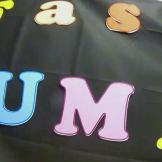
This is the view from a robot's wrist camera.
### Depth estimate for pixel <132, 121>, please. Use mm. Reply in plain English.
The distance between the lens and pixel <132, 121> is 728 millimetres.

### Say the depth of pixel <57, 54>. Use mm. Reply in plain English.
The range from the camera to pixel <57, 54> is 858 millimetres.

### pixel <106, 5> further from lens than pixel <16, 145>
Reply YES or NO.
YES.

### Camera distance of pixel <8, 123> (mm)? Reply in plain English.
Pixel <8, 123> lies at roughly 782 millimetres from the camera.

